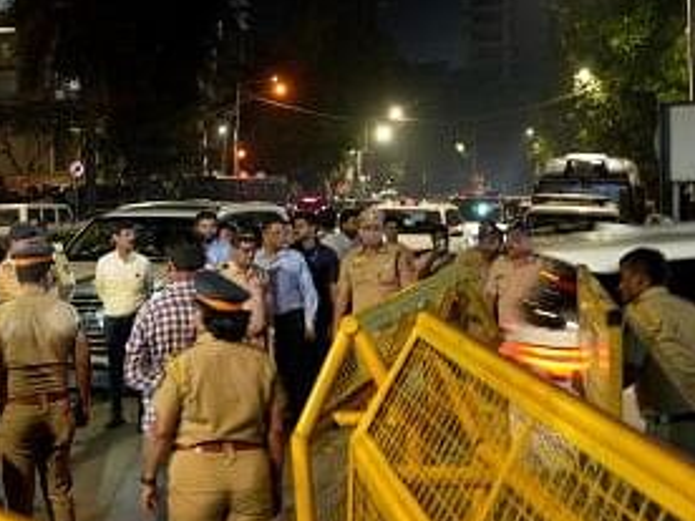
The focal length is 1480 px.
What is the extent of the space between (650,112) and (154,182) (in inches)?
695

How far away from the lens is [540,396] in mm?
3650

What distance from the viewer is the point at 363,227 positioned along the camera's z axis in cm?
1318

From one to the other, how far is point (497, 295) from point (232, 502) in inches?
206

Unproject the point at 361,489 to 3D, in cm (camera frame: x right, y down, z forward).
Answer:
(5, 82, 532)

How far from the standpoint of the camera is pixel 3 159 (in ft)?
250

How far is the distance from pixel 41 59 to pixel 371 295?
3980 cm

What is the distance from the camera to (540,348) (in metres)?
8.08

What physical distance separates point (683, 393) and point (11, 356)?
3.33 m

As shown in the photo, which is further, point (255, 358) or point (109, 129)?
point (109, 129)

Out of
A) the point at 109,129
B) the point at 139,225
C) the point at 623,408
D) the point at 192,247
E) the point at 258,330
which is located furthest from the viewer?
the point at 109,129

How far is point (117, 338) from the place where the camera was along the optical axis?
12.4 m

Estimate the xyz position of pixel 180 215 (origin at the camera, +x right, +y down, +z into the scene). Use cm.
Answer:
(-173, -47, 1520)

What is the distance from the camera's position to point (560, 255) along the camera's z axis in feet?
28.1

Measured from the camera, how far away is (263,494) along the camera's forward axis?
19.6 feet

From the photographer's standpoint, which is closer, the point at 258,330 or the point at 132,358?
the point at 132,358

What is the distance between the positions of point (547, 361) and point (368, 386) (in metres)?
1.94

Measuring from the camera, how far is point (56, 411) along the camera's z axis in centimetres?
746

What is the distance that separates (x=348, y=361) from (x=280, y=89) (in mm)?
64547

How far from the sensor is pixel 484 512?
3.85 m

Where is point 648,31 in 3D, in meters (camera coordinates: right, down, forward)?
(9.50, -7.27, 48.28)

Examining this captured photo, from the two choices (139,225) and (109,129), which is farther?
(109,129)

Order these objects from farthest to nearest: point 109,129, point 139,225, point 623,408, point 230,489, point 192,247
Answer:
point 109,129 > point 139,225 > point 192,247 > point 623,408 > point 230,489
